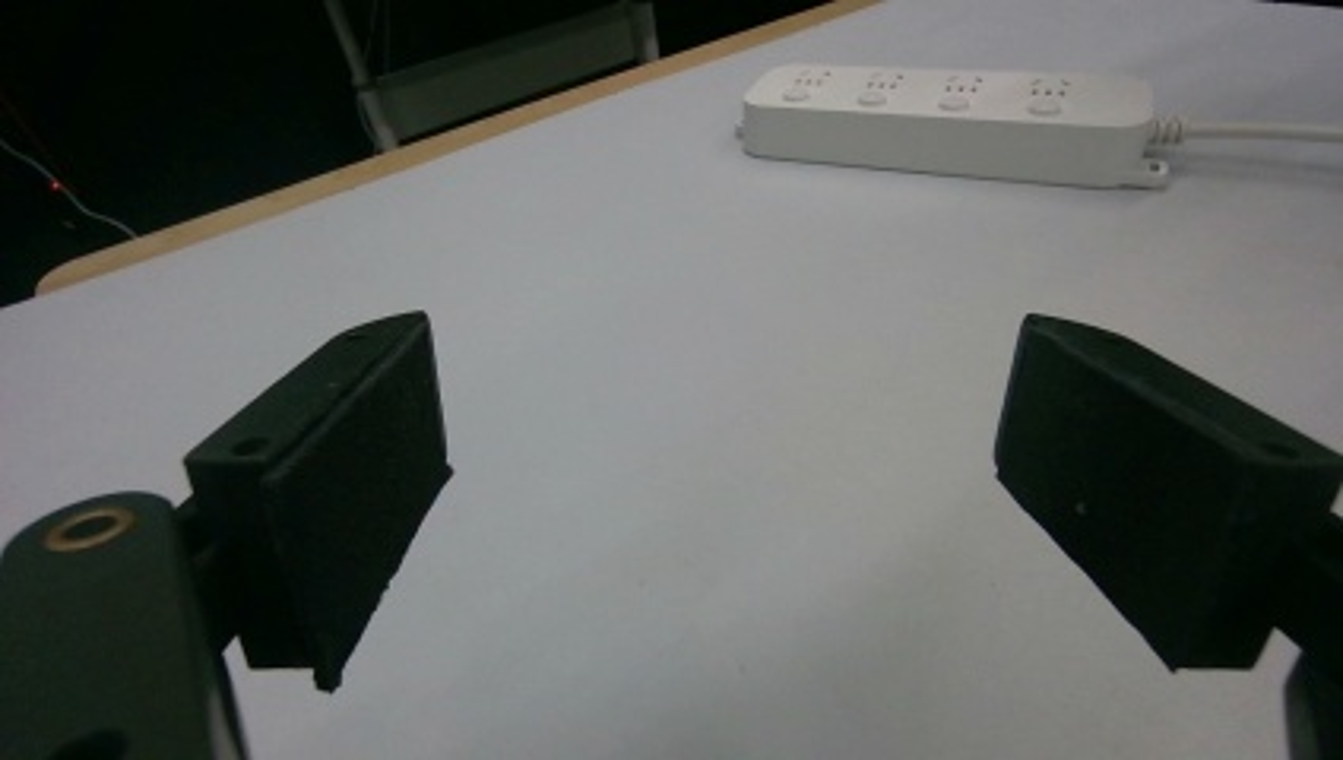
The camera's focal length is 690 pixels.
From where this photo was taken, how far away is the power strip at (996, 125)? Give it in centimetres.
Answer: 34 centimetres.
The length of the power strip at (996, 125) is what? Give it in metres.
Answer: 0.20 metres.
